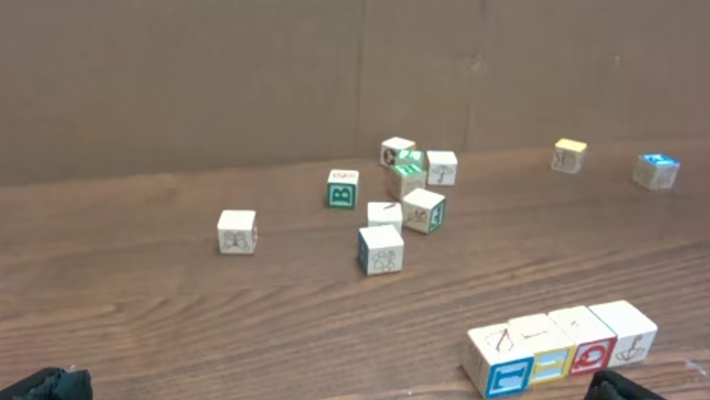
Need depth of point 674,380 from the camera. I need it in centimetres. A rough figure will do. Say it as you would aloud.
thirty-three centimetres
Estimate the distance between the camera and point 169,114. I need it in centimetres. A rough figure will do. Say it as you would aloud.
fifty-seven centimetres
Which one is closer up, point 362,193 or point 114,368?
point 114,368
how far point 169,114 from point 660,116
I need it in centimetres. A rough figure will do. Say it as you would aloud.
sixty-six centimetres
Which of these is closer to the viewer: point 58,227 or point 660,116?
point 58,227
